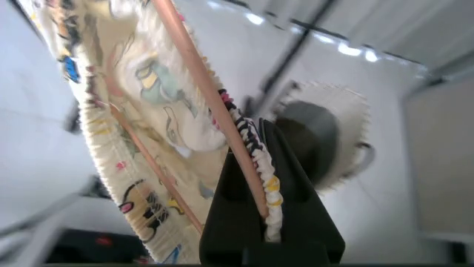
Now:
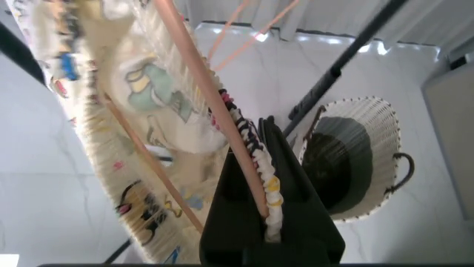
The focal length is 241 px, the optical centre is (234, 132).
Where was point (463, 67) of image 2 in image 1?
[440, 85]
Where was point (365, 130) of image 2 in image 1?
[336, 122]
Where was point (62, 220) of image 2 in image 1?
[13, 158]
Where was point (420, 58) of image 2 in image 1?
[405, 72]
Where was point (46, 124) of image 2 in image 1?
[15, 58]
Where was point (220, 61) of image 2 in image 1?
[210, 34]
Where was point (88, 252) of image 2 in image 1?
[35, 195]
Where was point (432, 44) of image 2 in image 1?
[418, 61]
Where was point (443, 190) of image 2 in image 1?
[401, 199]
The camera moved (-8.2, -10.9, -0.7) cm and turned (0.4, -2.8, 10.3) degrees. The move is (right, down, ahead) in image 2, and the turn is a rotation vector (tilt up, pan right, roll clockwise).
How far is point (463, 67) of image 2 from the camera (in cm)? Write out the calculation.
In image 1: (440, 85)
Lens distortion: too large to triangulate
Depth by eye: about 125.6 cm
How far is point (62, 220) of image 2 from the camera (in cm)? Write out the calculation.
In image 1: (13, 158)
Lens distortion: small
Corrected for the turn = (13, 158) rotated by (-0.4, 2.8, -10.3) degrees = (41, 195)
Shift in y = 195 - 220 = -25 px
Pixels from centre = 195 - 132 = 63 px
Depth = (focal length * move down - pixels from centre * move ahead) / shift = (241 * (-10.9) - 63 * (-0.7)) / (-25) = (-2626.9 - (-44.1)) / (-25) = -2582.8 / (-25) = 103.3 cm
